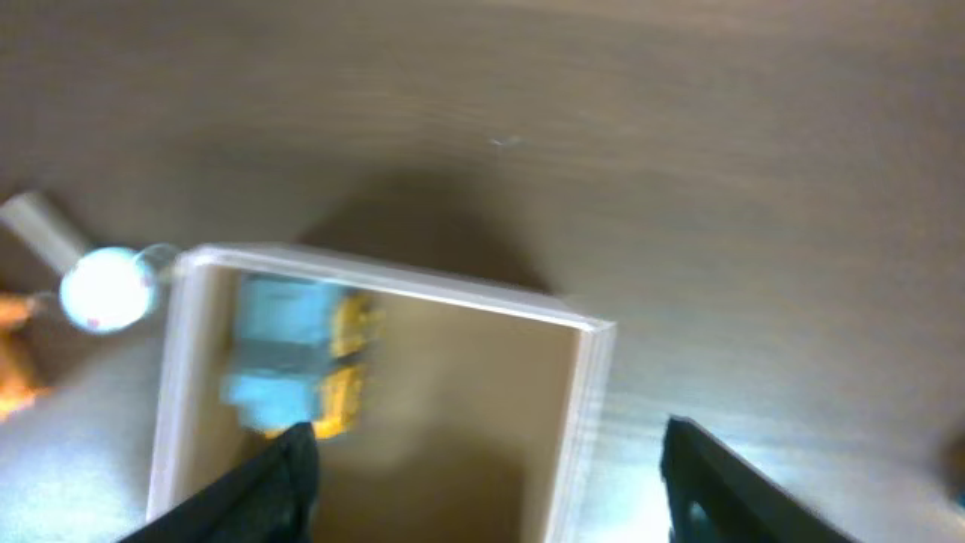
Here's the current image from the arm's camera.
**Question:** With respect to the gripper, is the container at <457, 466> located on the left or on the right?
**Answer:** Left

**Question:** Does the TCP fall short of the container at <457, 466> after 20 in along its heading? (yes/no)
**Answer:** No

